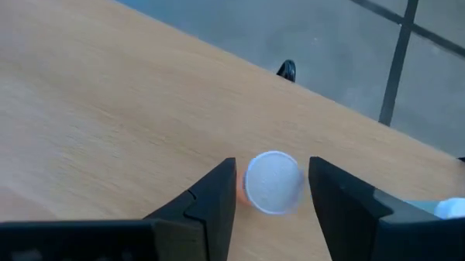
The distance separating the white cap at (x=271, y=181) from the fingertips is 0.8 cm.
